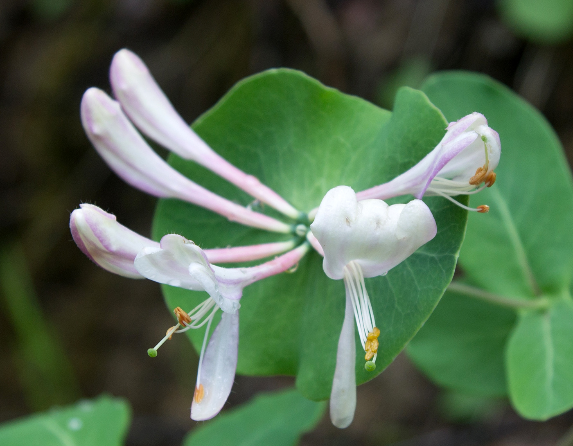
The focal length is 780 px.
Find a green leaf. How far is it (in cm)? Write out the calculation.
Location: (302, 172)
Endpoints: (302, 74), (327, 397)
Apparent span = √((327 - 302)² + (397 - 74)²) = 324 px
Real span ≈ 5.4 cm
Distance from the camera = focal length · real span / apparent span = 780 · 5.4 / 324 = 13.0 cm
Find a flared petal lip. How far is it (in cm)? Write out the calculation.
Location: (217, 368)
Endpoints: (203, 420), (235, 312)
Apparent span = √((235 - 203)² + (420 - 312)²) = 113 px
Real span ≈ 1.6 cm
Distance from the camera = focal length · real span / apparent span = 780 · 1.6 / 113 = 11.0 cm
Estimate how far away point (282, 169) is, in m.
0.137
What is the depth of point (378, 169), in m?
0.121
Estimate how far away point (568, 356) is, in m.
0.133
